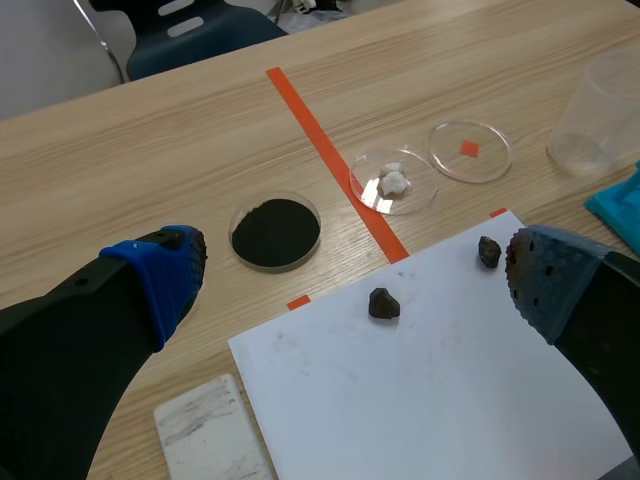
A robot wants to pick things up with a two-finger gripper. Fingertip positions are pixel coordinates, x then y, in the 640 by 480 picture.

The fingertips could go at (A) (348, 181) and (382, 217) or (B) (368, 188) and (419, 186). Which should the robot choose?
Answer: B

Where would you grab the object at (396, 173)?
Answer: [[388, 158], [395, 206]]

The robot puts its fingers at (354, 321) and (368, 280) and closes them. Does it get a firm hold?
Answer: No

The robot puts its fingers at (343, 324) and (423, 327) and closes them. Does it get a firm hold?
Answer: No

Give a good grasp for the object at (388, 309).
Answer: [[356, 299], [411, 315]]

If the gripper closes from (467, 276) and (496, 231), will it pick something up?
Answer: Yes

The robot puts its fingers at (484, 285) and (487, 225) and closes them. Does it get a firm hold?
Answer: Yes

